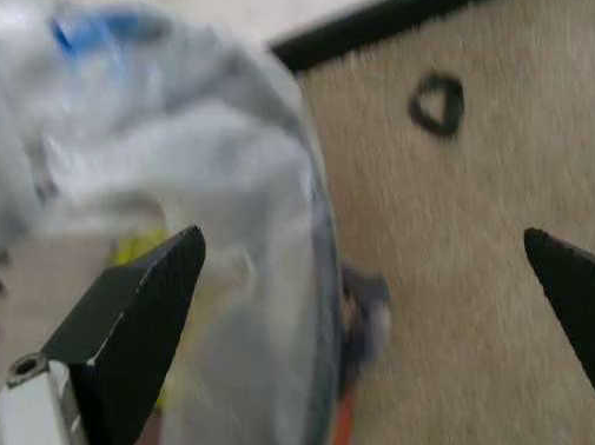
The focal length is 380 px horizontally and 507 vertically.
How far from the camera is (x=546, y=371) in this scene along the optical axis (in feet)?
1.073

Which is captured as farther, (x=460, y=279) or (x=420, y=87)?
(x=420, y=87)

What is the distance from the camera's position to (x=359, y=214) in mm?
423

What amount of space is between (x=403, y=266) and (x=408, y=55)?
0.200 meters

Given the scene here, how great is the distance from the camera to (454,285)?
1.223 feet

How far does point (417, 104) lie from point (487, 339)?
0.212 meters

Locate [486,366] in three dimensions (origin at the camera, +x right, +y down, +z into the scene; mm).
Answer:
(175, 101, 341)

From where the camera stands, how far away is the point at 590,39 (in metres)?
0.410

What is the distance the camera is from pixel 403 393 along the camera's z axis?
13.86 inches

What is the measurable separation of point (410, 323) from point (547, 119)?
227 mm

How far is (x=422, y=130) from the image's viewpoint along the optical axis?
43.1cm

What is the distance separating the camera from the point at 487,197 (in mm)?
391

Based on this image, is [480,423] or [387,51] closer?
[480,423]

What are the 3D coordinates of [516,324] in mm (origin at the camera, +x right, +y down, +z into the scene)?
(208, 72, 345)

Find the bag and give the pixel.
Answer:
(186, 206)

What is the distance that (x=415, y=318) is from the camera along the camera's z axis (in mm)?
372

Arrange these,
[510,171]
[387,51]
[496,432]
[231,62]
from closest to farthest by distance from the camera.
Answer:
[231,62] → [496,432] → [510,171] → [387,51]

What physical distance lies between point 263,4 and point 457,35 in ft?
0.764
